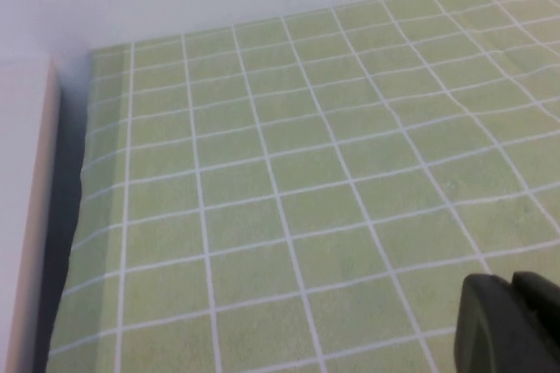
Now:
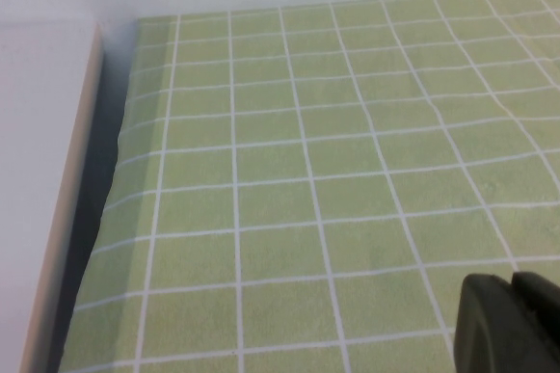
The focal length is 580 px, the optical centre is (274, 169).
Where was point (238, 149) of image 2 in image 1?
[202, 173]
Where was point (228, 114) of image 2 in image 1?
[190, 138]
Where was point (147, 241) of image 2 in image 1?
[117, 276]
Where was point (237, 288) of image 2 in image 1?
[211, 315]
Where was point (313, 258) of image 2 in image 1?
[285, 276]
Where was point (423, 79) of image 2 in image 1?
[379, 83]
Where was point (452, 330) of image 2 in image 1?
[432, 334]
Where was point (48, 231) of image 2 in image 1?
[15, 278]
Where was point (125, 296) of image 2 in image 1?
[99, 335]
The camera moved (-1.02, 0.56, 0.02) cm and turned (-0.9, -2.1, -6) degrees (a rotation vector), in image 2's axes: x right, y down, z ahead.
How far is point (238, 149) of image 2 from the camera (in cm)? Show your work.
In image 1: (202, 173)
Lens distortion: small
Corrected for the turn = (202, 173) rotated by (0.9, 2.1, 6) degrees = (224, 157)
Shift in x = 224 - 238 = -14 px
Pixels from centre = 224 - 274 = -50 px
Depth = (focal length × move right - pixels from centre × move ahead) / shift = (580 × (-1.02) - (-50) × 0.02) / (-14) = (-591.6 - (-1)) / (-14) = -590.6 / (-14) = 42.2 cm
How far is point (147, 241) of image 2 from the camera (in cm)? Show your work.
In image 1: (117, 276)
Lens distortion: small
Corrected for the turn = (117, 276) rotated by (0.9, 2.1, 6) degrees = (130, 250)
Shift in x = 130 - 147 = -17 px
Pixels from centre = 130 - 274 = -144 px
Depth = (focal length × move right - pixels from centre × move ahead) / shift = (580 × (-1.02) - (-144) × 0.02) / (-17) = (-591.6 - (-2.88)) / (-17) = -588.72 / (-17) = 34.6 cm
